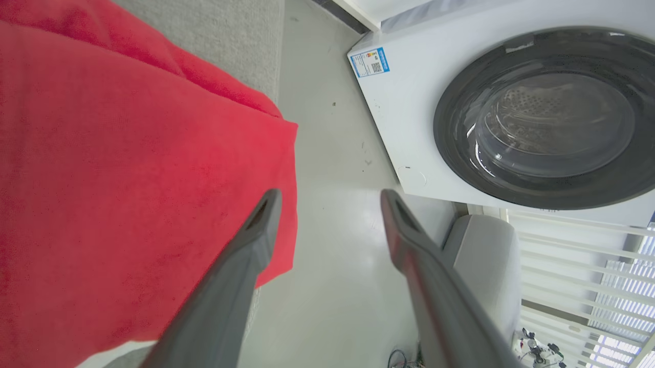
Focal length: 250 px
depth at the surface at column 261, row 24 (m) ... 0.17
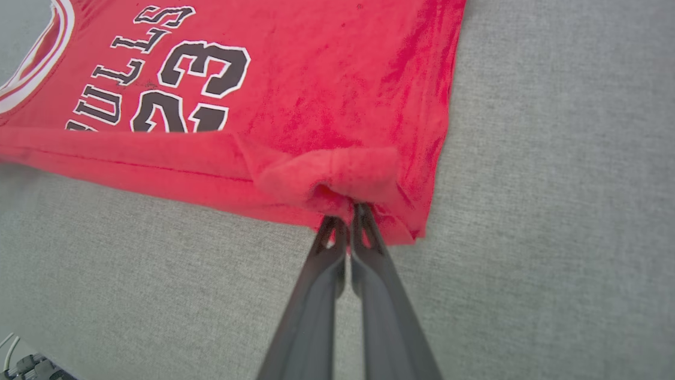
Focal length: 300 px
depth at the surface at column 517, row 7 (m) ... 0.18
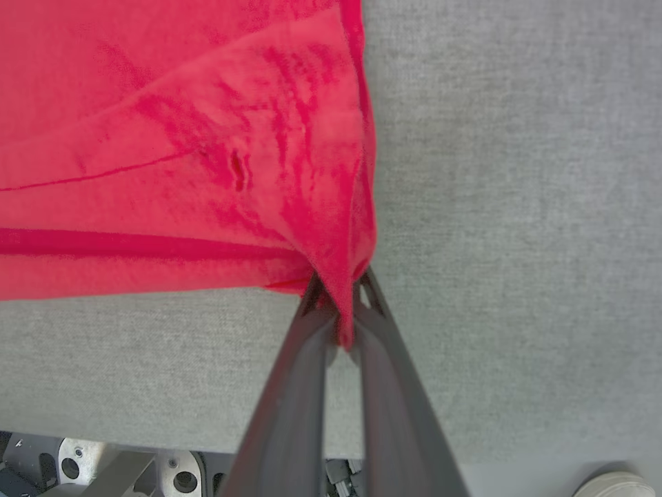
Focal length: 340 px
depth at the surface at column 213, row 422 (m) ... 0.15
